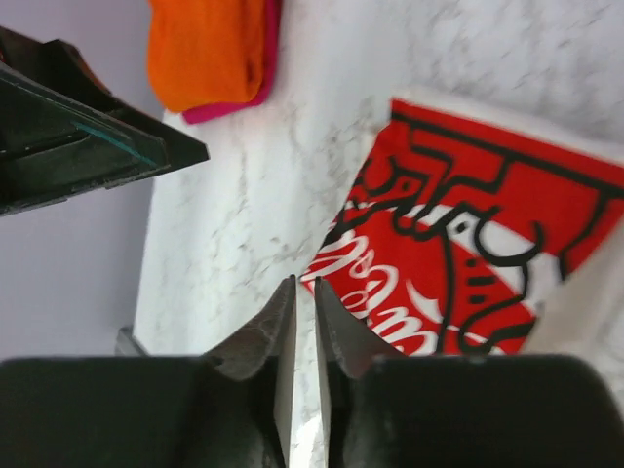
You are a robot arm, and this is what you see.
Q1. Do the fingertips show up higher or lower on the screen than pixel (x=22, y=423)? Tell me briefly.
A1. In the photo, the fingertips appear higher than pixel (x=22, y=423).

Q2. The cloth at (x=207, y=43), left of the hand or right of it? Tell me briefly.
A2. With the gripper as reference, the cloth at (x=207, y=43) sits to the left.

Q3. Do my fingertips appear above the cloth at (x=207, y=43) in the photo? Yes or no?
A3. No.

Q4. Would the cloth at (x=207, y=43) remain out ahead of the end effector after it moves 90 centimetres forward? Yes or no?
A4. No.

